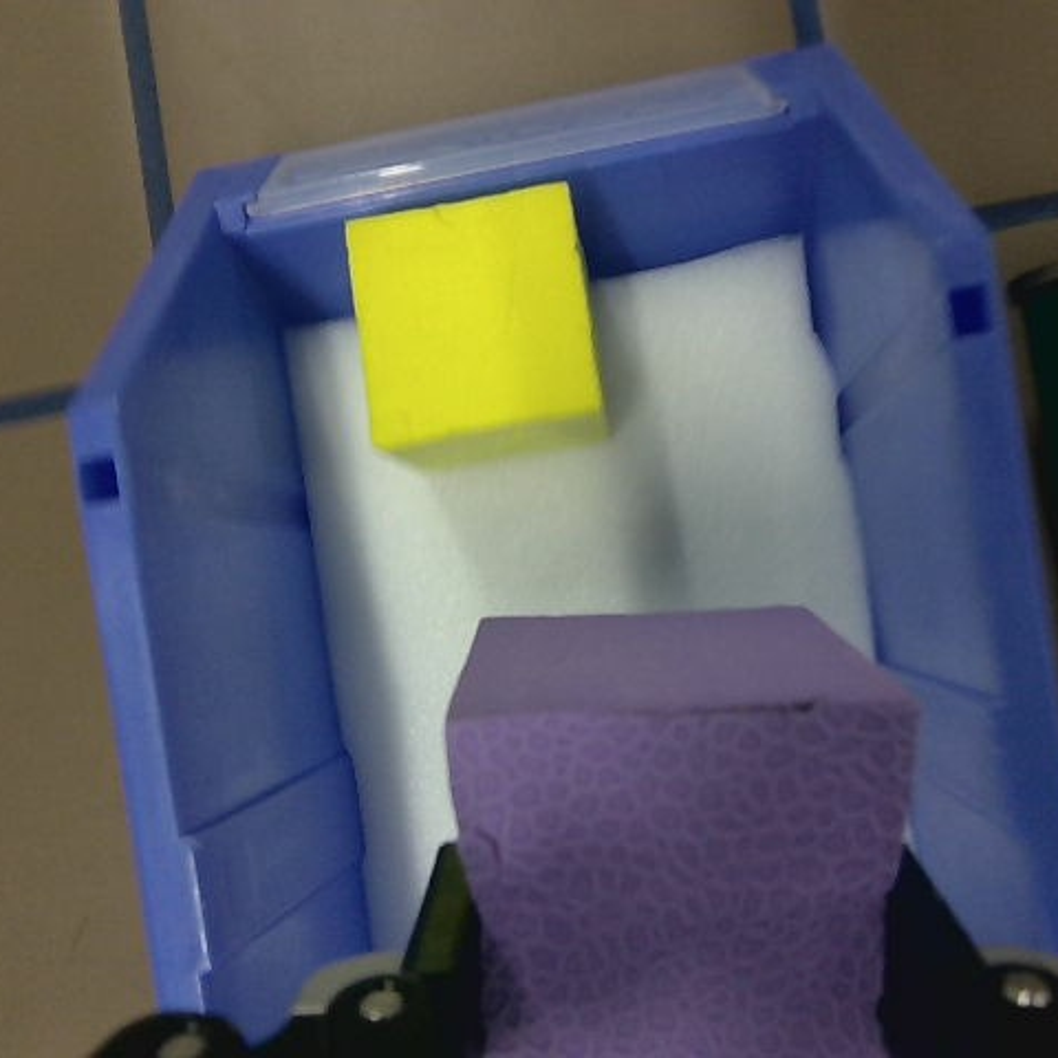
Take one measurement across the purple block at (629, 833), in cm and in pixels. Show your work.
Actual span ≈ 5.8 cm
Edges: (461, 833), (900, 833)
Apparent span = 900 - 461 = 439 px
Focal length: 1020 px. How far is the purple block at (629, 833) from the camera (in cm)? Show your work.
Distance = focal length * actual span / apparent span = 1020 * 5.8 / 439 = 13.5 cm
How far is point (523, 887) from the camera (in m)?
0.136
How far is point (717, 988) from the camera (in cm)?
14.0
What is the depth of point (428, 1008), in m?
0.109
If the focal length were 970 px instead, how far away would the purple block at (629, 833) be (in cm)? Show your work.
Distance = focal length * actual span / apparent span = 970 * 5.8 / 439 = 12.8 cm
